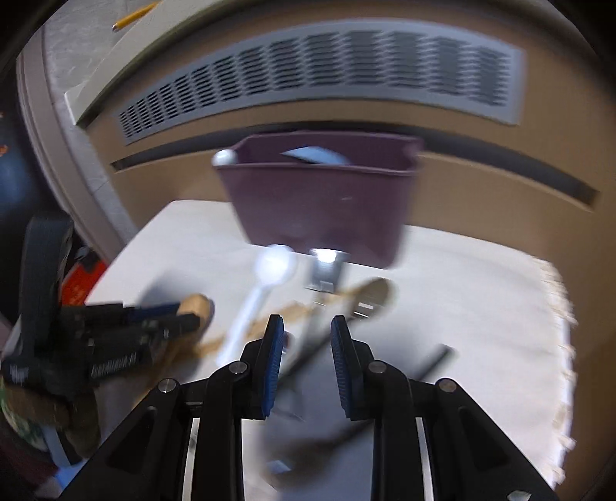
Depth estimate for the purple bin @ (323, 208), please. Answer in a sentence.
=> The depth is 185 mm.
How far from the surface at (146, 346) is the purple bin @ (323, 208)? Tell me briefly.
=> 174 mm or so.
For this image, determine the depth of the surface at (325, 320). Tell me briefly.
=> Depth: 192 mm.
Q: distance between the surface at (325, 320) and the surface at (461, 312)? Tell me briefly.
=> About 121 mm.
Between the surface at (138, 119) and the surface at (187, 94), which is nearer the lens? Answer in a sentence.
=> The nearer one is the surface at (187, 94).
